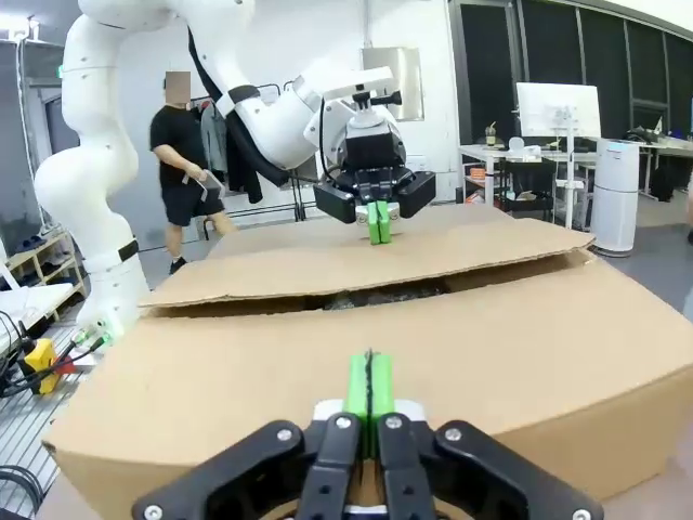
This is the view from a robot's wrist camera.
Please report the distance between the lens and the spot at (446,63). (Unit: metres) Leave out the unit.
3.646
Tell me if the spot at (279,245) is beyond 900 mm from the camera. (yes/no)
no
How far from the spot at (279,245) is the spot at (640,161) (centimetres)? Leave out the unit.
554.5
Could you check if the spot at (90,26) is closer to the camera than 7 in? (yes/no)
no
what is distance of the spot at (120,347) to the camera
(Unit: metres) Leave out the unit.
0.212
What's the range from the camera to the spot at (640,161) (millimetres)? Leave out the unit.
4075
